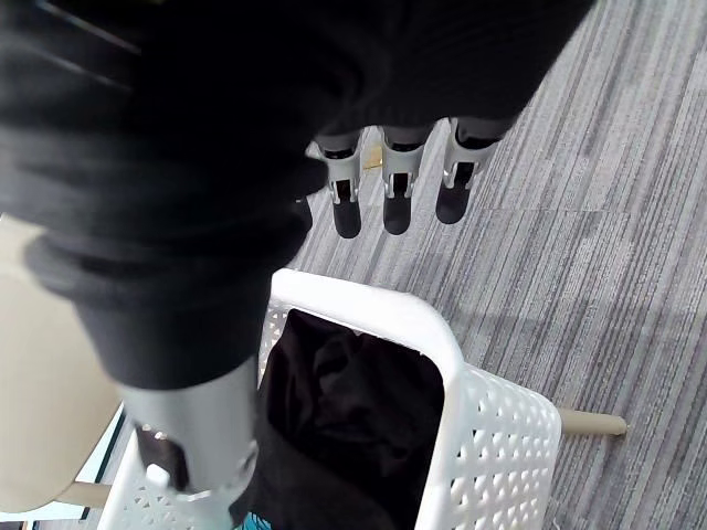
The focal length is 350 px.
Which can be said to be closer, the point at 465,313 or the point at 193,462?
the point at 193,462

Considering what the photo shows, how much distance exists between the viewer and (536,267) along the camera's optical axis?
55.3 centimetres

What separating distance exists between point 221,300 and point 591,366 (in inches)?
21.68

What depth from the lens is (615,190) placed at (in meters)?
0.504

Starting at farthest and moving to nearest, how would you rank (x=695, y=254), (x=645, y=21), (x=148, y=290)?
(x=645, y=21) → (x=695, y=254) → (x=148, y=290)

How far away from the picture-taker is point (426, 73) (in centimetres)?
6.5

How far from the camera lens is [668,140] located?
18.66 inches

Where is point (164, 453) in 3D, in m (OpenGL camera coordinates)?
(-0.036, -0.036, -0.073)

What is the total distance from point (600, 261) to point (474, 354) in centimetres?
22.7

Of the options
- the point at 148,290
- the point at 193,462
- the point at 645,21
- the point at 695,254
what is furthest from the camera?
the point at 645,21

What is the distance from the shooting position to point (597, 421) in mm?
347

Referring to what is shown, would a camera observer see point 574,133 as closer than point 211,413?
No

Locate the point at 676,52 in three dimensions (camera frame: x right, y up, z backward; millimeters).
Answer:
(493, 333, -492)

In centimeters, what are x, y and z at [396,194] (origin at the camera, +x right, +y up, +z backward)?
(3.0, 4.4, -17.7)

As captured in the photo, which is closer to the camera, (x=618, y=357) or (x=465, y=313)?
(x=618, y=357)

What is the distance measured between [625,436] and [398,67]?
1.759 ft

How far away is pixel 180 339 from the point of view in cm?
6.2

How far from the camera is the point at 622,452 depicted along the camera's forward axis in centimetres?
41.3

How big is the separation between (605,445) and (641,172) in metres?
0.371

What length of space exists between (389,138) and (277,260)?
0.315 ft

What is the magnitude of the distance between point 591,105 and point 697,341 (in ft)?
1.279

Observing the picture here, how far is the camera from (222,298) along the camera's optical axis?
0.062m

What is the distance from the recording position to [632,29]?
1.791 ft
